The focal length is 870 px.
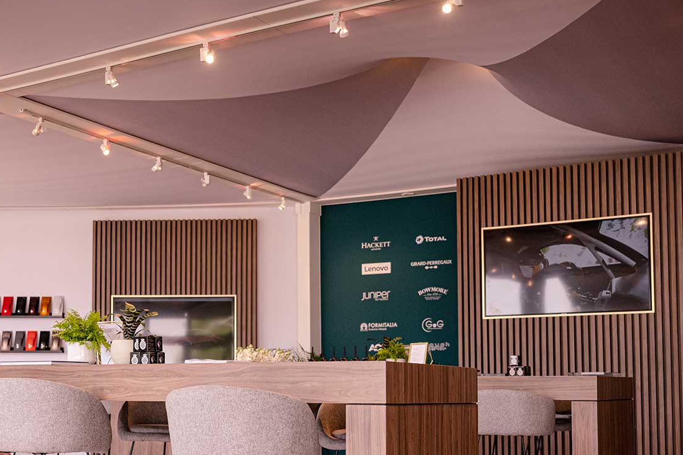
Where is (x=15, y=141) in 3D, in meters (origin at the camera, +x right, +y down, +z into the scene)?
(-2.86, -0.77, 7.47)

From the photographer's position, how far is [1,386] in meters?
3.30

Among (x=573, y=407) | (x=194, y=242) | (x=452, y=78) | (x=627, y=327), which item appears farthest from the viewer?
(x=194, y=242)

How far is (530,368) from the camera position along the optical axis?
851cm

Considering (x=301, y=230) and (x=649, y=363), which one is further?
(x=301, y=230)

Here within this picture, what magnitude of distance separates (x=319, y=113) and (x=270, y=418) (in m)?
4.70

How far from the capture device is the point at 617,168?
846 cm

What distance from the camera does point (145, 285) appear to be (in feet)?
31.8

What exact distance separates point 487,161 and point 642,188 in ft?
4.40

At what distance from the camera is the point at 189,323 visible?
9.71 metres

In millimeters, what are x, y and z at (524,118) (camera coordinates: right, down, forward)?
(1422, -847, 7514)

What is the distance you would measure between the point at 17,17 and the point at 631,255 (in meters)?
5.66

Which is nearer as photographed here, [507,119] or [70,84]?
[70,84]

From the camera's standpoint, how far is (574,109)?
7194mm

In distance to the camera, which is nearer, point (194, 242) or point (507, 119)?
point (507, 119)

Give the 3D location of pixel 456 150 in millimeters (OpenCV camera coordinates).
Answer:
(1005, -679, 8368)

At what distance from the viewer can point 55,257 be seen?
9.75 metres

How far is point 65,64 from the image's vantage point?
5.78m

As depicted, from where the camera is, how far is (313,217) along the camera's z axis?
10182mm

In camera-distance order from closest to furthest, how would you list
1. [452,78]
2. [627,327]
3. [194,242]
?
[452,78]
[627,327]
[194,242]

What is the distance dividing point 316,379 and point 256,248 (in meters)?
7.04

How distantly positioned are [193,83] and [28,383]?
3.54m

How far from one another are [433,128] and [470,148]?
581 millimetres
